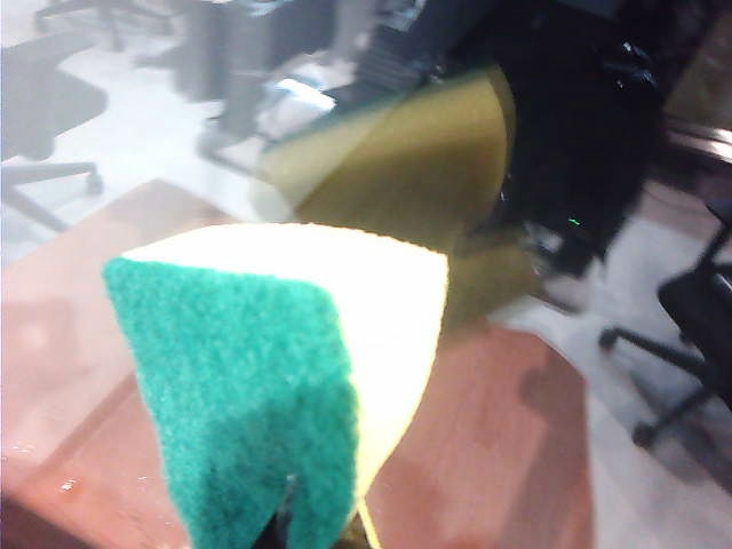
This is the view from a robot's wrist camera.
**Camera distance of pixel x=72, y=429?**
The estimated depth of pixel x=72, y=429 from the camera is 513mm.

**Camera distance of pixel x=689, y=376?**
The estimated depth of pixel x=689, y=376 from the camera is 1802mm.

**Camera distance of pixel x=376, y=531?**
The estimated depth of pixel x=376, y=531 from the camera is 509mm.

**Camera distance of pixel x=159, y=184?**
The estimated depth of pixel x=159, y=184 from the camera is 820mm.

**Camera distance of pixel x=140, y=220?**
The estimated depth of pixel x=140, y=220 from the camera is 751mm.

**Camera distance of pixel x=8, y=495?**
The estimated depth of pixel x=8, y=495 from the camera is 457mm.

**Please determine how far apart pixel x=159, y=184 and pixel x=72, y=429 are.**
The 3D distance between pixel x=159, y=184 and pixel x=72, y=429 comes to 425mm.

**Could you work out the distance between pixel x=376, y=531 and pixel x=689, y=376?**
The estimated distance from pixel x=689, y=376 to pixel x=376, y=531 is 1693mm.

